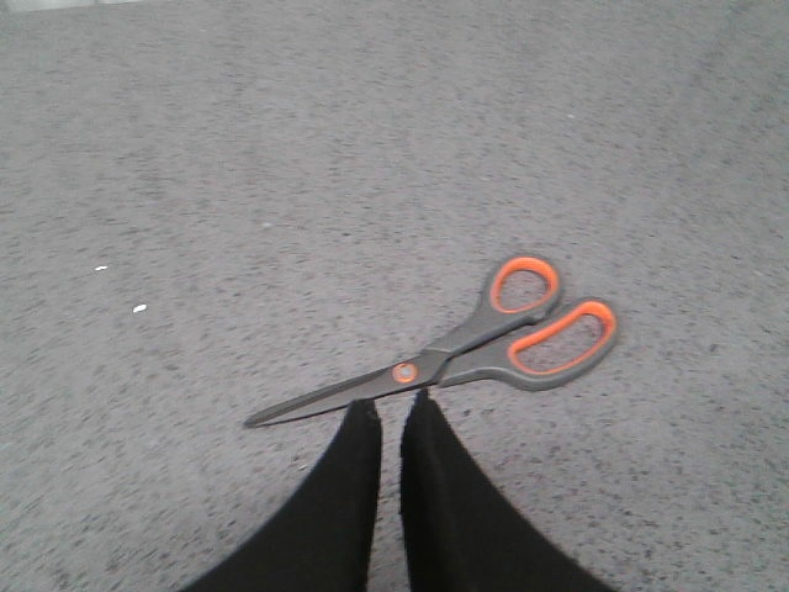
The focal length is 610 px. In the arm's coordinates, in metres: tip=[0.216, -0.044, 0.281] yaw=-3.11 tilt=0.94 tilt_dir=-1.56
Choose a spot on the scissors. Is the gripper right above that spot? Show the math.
Scissors: at (470, 354)
Going straight down, the gripper lands at: (370, 572)
Gap right in the picture ≈ 0.048 m
Gap up in the picture ≈ 0.101 m
Picture right, in the arm's axes = (cos(yaw), sin(yaw)) = (cos(-3.11), sin(-3.11)) = (-1.000, -0.032)
Picture up, in the arm's axes = (-sin(yaw), cos(yaw)) = (0.032, -1.000)
Move = gap right × picture right + gap up × picture up = 0.048 × (-1.000, -0.032) + 0.101 × (0.032, -1.000) = (-0.045, -0.103) m
Goal = tip + move = (0.216, -0.044) + (-0.045, -0.103) = (0.171, -0.147) m
Distance to move = √((-0.045)² + (-0.103)²) = 0.112 m
Lined up (within 0.02 m)? 0.112 ≥ 0.02, so no
